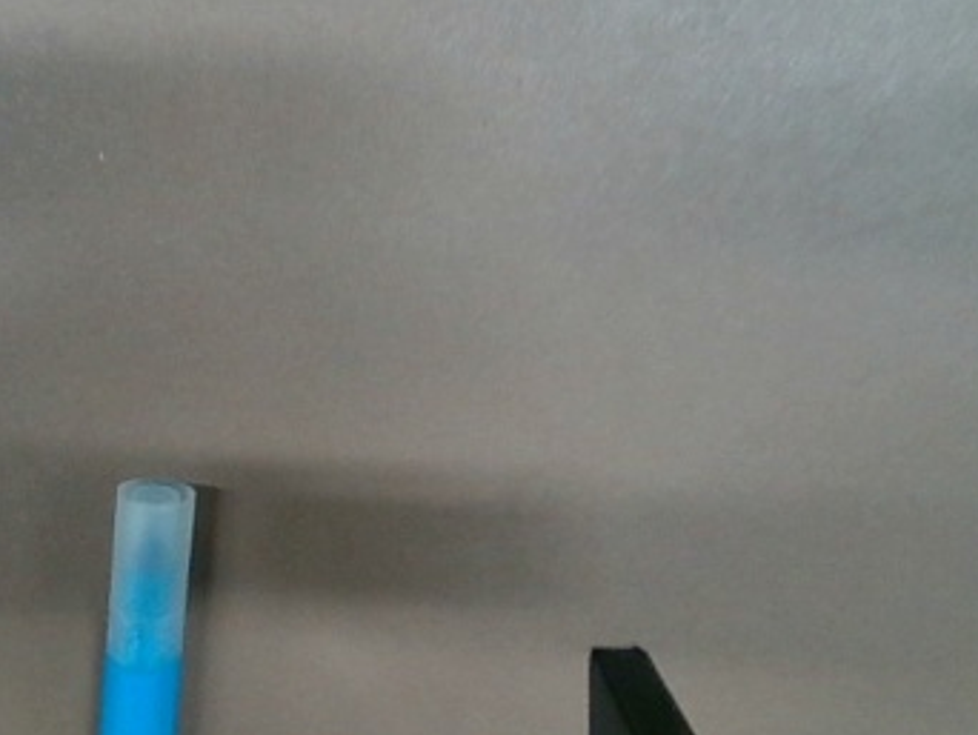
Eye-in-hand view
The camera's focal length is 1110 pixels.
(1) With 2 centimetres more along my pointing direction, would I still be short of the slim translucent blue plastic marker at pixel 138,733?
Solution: yes
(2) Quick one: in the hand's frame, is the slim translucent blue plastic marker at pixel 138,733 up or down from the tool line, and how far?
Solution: You'd move 3.9 centimetres down.
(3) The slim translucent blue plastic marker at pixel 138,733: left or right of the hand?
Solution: Pretty sure it's left.
